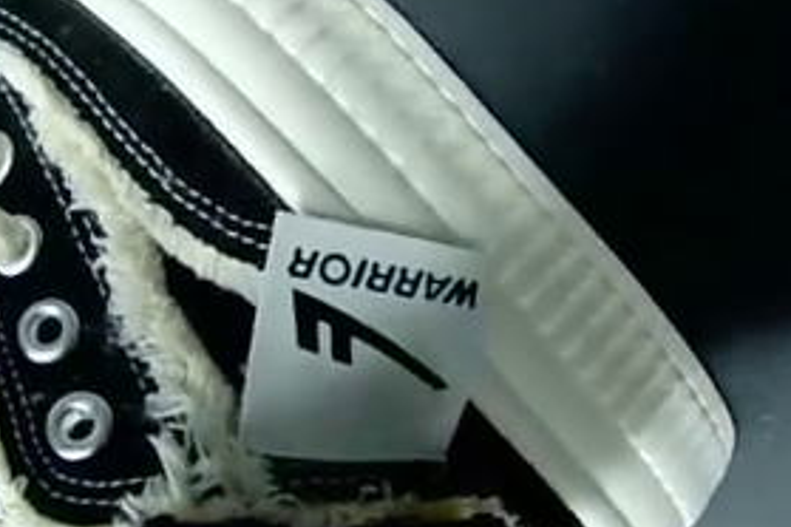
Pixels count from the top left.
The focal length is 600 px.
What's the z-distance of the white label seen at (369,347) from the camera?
The z-distance from the camera to the white label seen at (369,347) is 8.8 centimeters.

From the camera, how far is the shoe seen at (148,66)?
The shoe seen at (148,66) lies at roughly 8.9 centimeters from the camera.

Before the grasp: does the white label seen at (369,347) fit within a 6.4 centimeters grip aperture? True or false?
True

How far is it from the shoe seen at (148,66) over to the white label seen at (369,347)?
The shoe seen at (148,66) and the white label seen at (369,347) are 5.5 centimeters apart.

